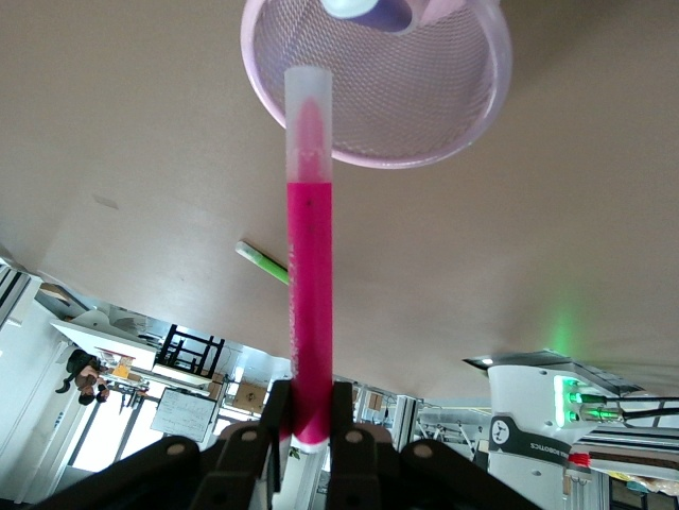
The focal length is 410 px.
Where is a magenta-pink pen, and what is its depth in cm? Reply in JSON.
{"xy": [308, 84], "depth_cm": 11.6}
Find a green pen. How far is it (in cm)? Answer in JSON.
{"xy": [244, 249], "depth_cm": 52.1}
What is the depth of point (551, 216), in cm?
33.1
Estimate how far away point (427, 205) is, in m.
0.358
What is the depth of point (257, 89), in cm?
15.0
